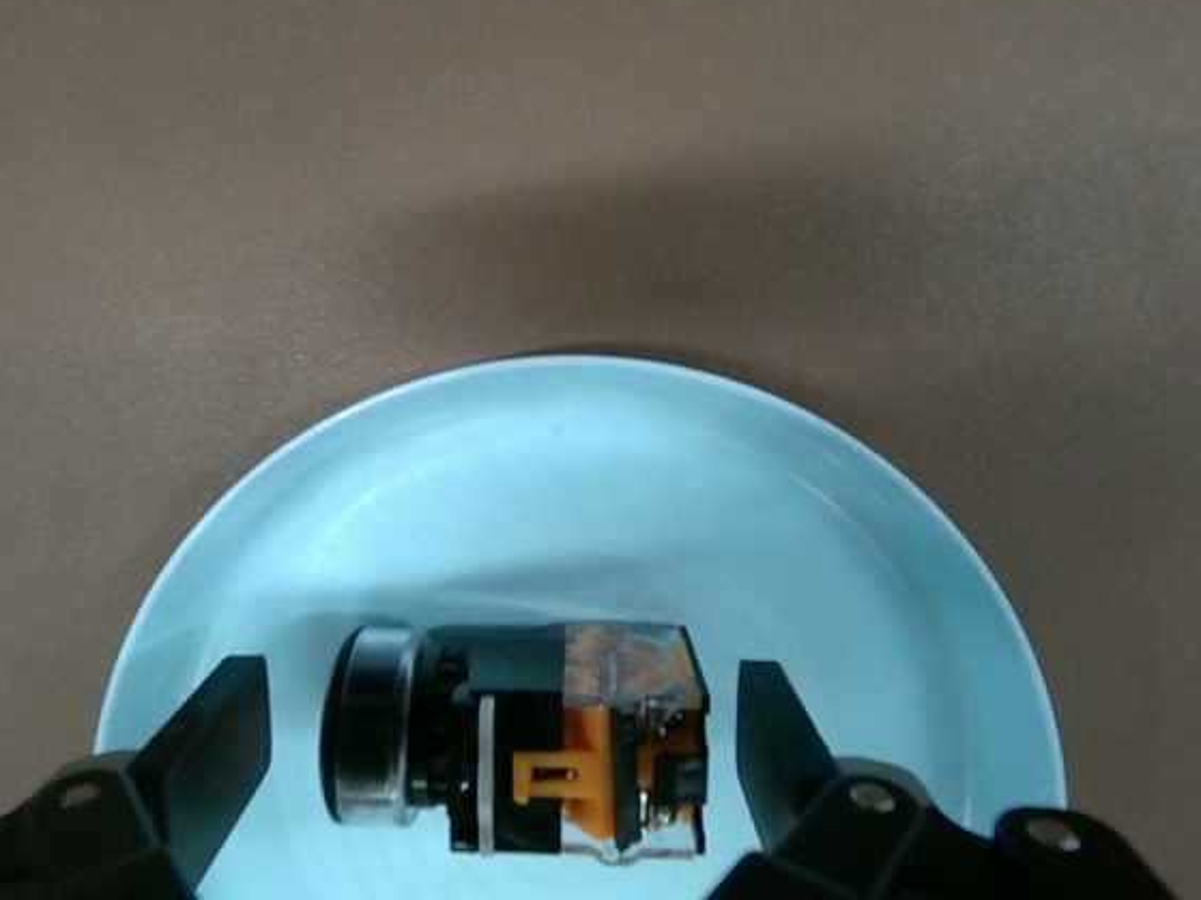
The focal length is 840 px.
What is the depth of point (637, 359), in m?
0.168
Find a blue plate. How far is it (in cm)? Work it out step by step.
Position in the image: (551, 486)
Edges: (132, 628), (1019, 628)
Apparent size = 1019 - 132 = 887 px
True size: about 16.6 cm
Depth = focal length * true size / apparent size = 840 * 16.6 / 887 = 15.7 cm
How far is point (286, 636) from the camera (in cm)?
16.8
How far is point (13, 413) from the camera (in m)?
0.172
